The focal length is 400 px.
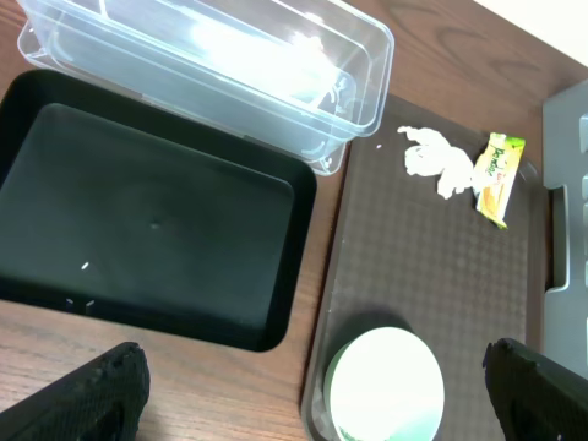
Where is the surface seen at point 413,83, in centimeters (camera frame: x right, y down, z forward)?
(16.0, -18.3, 52.3)

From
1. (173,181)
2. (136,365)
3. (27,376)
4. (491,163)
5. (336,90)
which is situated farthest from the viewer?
(491,163)

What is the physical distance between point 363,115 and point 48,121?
0.941ft

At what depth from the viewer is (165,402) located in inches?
13.45

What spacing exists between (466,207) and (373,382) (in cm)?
25.1

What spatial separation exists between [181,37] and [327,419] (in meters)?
0.415

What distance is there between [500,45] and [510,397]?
66.4 centimetres

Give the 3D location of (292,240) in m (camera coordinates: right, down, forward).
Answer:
(-0.001, 0.020, 0.405)

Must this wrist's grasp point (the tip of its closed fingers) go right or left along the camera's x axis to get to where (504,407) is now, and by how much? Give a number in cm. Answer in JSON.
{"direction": "right", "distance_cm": 4.3}

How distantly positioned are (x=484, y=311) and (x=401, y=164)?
8.05 inches

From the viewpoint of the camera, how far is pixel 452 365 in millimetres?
436

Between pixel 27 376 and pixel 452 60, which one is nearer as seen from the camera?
pixel 27 376

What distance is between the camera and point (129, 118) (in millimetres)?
378

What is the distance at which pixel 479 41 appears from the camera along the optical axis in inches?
23.12

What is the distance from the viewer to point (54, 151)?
360 mm

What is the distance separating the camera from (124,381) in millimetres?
87

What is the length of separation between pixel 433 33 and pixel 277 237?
0.388m

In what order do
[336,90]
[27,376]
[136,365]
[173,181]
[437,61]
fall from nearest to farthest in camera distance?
1. [136,365]
2. [27,376]
3. [173,181]
4. [336,90]
5. [437,61]

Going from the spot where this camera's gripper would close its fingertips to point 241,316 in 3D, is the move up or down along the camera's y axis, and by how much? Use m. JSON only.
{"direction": "down", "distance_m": 0.057}

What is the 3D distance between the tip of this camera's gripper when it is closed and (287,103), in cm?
27.4

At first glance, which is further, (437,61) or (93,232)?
(437,61)

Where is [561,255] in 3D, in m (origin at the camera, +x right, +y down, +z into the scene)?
(0.352, 0.046, 0.502)

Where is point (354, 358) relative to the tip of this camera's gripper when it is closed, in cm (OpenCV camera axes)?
(5.6, 10.1, 29.2)

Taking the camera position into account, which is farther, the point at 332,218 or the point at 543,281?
the point at 543,281

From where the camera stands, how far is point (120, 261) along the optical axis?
35.7 cm

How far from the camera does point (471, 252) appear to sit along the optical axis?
0.482 meters

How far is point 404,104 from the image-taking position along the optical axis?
1.632ft
